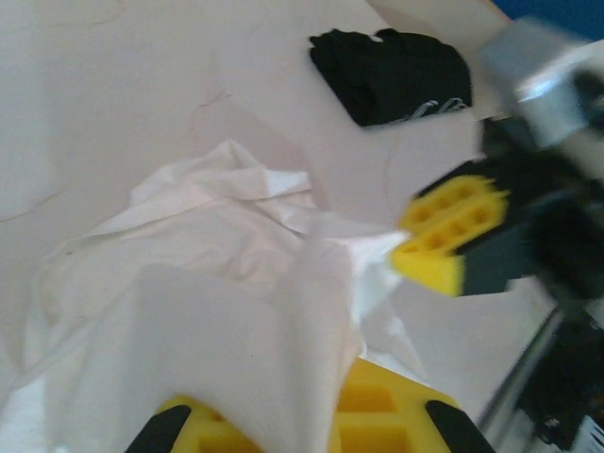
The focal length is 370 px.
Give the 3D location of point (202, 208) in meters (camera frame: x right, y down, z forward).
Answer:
(-0.105, -0.019, 0.391)

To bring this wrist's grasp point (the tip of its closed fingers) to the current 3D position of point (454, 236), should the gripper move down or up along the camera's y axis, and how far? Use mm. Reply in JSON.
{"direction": "up", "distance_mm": 30}

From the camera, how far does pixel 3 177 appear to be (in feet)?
1.102

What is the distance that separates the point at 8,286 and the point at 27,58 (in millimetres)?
261

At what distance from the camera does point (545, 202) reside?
0.167 metres

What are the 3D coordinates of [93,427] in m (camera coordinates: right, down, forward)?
(-0.152, 0.146, 0.267)

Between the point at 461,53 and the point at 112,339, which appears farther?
the point at 461,53

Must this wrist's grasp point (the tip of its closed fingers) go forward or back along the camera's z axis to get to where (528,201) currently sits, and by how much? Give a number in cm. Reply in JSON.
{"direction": "forward", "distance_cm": 7.7}

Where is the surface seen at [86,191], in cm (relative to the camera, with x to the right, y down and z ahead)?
(-21.0, -3.4, 35.7)

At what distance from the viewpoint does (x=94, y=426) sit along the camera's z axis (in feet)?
0.876

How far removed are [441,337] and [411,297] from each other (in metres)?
0.054

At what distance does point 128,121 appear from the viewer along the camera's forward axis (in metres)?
0.410

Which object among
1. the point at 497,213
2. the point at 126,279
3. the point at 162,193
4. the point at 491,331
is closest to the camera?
the point at 497,213

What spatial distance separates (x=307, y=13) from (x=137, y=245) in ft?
1.652

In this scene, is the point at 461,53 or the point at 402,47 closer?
the point at 402,47

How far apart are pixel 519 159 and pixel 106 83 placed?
430 mm

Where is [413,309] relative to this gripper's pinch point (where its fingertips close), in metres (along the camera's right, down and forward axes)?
(0.125, 0.060, 0.330)

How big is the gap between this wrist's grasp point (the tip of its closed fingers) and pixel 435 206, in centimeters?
13.8

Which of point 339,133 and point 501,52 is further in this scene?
point 339,133

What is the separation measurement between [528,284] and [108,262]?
0.518 m

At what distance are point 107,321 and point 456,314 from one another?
37.1 centimetres

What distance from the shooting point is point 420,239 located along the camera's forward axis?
193 mm

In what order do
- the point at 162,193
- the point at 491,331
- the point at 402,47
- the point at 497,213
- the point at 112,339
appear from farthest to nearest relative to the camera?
the point at 402,47, the point at 491,331, the point at 162,193, the point at 112,339, the point at 497,213

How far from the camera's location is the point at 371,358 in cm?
37.4

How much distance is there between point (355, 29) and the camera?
661 mm

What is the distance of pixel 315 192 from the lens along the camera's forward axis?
0.454 m

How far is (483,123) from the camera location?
0.211 m
